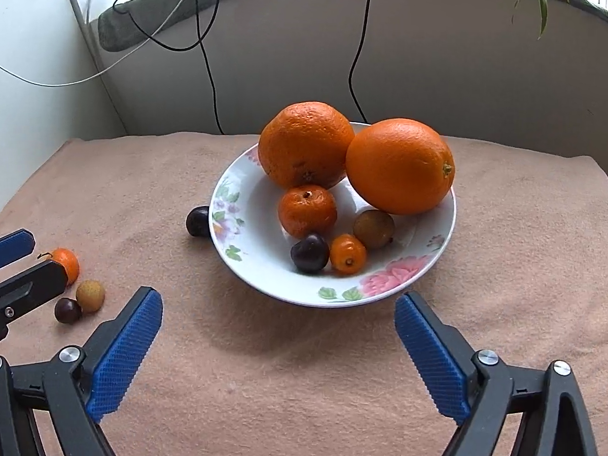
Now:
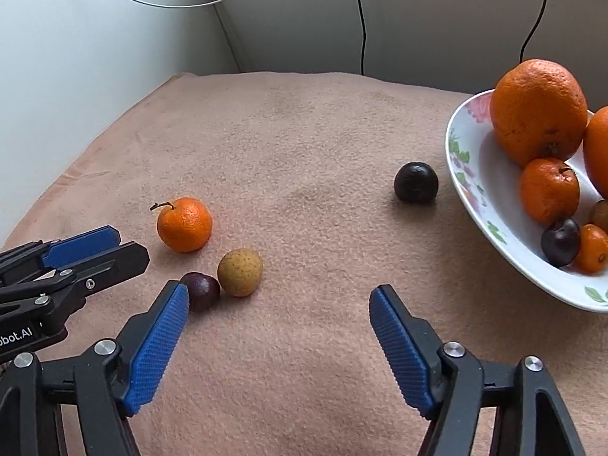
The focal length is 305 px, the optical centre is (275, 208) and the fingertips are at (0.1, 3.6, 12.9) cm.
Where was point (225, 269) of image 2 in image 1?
[78, 294]
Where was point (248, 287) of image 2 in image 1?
[93, 304]
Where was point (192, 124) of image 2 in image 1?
[73, 189]
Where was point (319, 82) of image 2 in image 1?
[162, 144]
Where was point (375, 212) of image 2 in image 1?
[175, 247]
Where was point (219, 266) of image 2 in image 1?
[76, 292]
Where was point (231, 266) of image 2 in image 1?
[81, 291]
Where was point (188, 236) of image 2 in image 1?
[64, 274]
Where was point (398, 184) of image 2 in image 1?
[188, 224]
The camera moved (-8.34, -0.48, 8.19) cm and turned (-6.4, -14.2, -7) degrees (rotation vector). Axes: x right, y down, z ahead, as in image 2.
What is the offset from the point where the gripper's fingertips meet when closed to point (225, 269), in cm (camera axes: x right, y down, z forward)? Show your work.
Match in image 1: (78, 294)
Lens distortion: too large to triangulate
Depth by eye ≈ 15.8 cm
Right of the camera ≈ -2.7 cm
Down from the camera ≈ 3.3 cm
From the fingertips = (right, down, depth) - fingertips = (-2.7, 3.3, 15.8) - (0.1, 3.6, 12.9) = (-2.8, -0.3, 2.9) cm
Between the fingers? no
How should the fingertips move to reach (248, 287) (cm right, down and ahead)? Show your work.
Match in image 1: (93, 304)
Lens distortion: too large to triangulate
Depth by eye ≈ 15.6 cm
Right of the camera ≈ -1.4 cm
Down from the camera ≈ 4.2 cm
From the fingertips = (right, down, depth) - fingertips = (-1.4, 4.2, 15.6) - (0.1, 3.6, 12.9) = (-1.5, 0.6, 2.7) cm
Between the fingers? no
